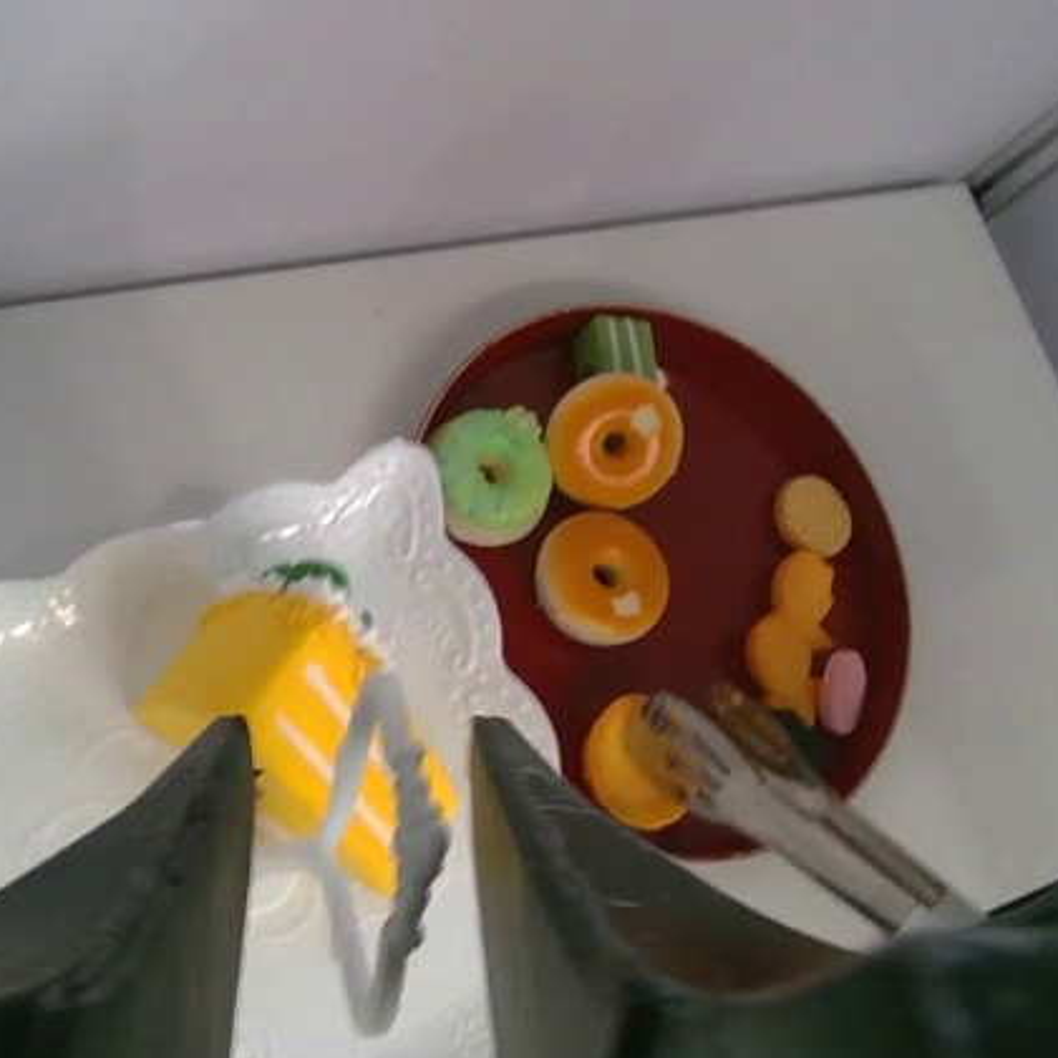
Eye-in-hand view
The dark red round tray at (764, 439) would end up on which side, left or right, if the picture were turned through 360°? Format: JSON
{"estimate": "right"}
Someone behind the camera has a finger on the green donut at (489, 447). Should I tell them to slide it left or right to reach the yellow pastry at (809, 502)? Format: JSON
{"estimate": "right"}
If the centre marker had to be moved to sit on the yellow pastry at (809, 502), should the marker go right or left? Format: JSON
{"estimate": "right"}
